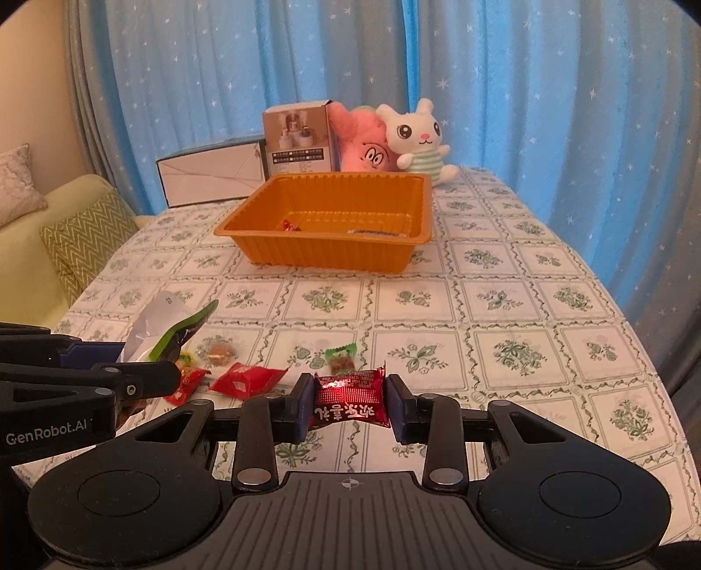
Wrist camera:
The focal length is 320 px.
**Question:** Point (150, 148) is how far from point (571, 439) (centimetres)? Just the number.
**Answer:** 155.3

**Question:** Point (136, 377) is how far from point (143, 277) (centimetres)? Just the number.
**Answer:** 41.2

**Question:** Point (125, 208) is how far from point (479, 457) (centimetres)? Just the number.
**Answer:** 152.6

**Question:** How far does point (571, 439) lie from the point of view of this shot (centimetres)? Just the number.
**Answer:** 6.1

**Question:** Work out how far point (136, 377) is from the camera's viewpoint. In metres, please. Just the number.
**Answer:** 0.129

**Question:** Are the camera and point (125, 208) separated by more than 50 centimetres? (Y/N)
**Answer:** Y.

